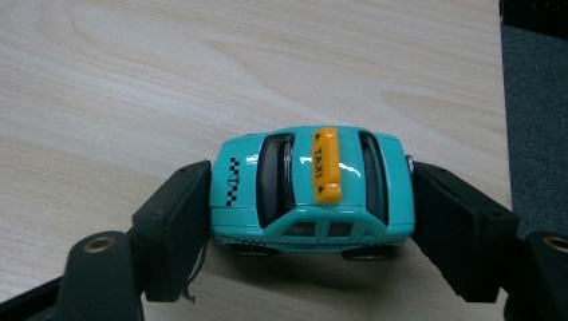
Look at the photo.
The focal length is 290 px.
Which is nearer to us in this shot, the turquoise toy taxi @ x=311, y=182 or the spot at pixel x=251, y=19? the turquoise toy taxi @ x=311, y=182
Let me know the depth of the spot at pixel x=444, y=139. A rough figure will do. 5 inches
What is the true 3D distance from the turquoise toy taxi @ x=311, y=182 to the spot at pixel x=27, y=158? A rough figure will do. 4 inches
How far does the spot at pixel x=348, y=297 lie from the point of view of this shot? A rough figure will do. 4 inches
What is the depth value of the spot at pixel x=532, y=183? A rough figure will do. 32 inches
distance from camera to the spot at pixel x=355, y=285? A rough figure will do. 4 inches
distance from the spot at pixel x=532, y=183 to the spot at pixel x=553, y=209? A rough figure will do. 3 inches
